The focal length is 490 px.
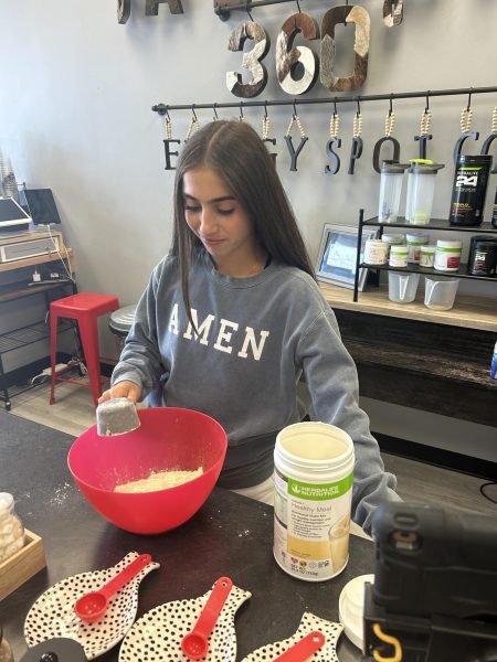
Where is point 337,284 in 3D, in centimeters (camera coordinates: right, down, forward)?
(38, -20, 211)

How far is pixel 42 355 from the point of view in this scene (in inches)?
130

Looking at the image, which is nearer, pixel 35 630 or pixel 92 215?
pixel 35 630

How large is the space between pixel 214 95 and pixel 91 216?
1.10 meters

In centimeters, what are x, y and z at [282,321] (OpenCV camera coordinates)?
(7, -2, 101)

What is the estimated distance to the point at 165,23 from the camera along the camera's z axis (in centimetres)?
230

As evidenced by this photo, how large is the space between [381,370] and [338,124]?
1.01 metres

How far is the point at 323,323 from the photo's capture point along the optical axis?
0.95 meters

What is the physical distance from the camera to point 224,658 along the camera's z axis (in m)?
0.54

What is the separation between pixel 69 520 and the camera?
77cm

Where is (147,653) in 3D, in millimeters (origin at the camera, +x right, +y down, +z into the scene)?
(-114, 364, 549)

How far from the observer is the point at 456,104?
69.4 inches

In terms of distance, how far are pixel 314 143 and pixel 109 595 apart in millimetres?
1902

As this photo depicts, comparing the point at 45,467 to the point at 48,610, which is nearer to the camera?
the point at 48,610

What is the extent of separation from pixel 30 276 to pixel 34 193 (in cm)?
50

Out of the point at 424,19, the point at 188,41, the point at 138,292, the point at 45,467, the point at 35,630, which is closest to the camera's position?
the point at 35,630

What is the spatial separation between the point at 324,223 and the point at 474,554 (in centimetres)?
196

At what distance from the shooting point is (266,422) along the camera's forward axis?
1.03 m

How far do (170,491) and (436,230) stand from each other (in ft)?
4.91

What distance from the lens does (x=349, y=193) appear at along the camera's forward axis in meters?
2.06

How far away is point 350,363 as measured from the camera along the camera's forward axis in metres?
0.91

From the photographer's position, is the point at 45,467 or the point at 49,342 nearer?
the point at 45,467

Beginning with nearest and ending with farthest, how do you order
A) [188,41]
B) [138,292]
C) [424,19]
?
[424,19], [188,41], [138,292]
